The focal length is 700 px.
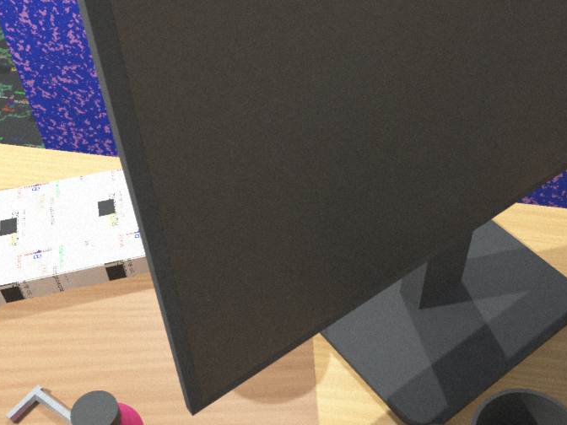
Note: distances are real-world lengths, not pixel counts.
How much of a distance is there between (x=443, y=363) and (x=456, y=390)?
2.6 centimetres

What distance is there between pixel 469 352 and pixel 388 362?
71 mm

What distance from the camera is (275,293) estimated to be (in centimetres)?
44.4

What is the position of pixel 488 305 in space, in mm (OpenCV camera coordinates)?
(186, 85, 631)

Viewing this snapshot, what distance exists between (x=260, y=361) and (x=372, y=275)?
0.10 meters

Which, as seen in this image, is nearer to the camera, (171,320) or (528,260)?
(171,320)

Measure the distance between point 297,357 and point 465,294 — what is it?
165 mm

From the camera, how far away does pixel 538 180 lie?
0.60 meters

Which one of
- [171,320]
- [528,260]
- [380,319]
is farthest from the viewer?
[528,260]

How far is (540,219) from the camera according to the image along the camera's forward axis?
2.347ft

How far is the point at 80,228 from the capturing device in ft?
2.27

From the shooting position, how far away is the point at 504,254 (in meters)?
0.67

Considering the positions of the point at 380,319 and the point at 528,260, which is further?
the point at 528,260

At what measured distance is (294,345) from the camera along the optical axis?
19.78 inches

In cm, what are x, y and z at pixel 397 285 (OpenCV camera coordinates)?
(10.6, 6.8, 65.0)

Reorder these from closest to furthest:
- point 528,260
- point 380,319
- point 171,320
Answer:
1. point 171,320
2. point 380,319
3. point 528,260

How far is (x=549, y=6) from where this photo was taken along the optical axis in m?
0.44

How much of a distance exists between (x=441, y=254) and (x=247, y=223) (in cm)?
25.8

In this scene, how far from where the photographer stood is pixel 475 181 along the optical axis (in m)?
0.52

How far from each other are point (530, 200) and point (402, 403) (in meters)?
0.74

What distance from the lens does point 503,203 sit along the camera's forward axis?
58.1 centimetres

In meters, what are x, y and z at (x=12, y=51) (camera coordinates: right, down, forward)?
(-0.451, -0.269, 1.194)
